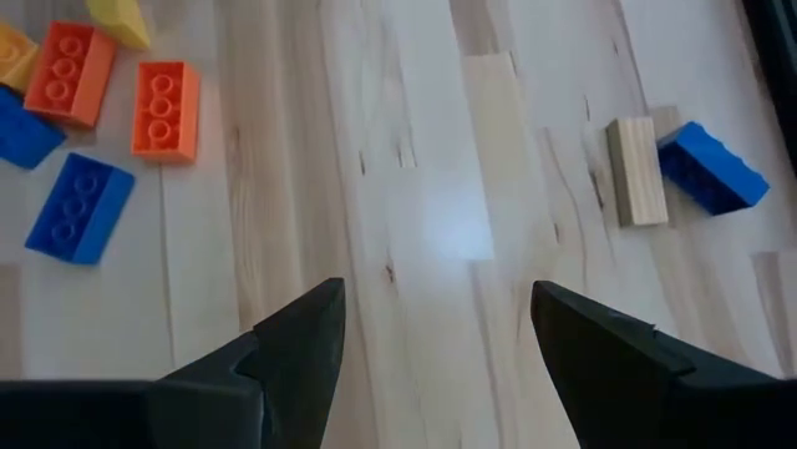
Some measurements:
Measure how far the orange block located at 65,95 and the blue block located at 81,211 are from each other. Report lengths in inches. approx. 3.1 inches
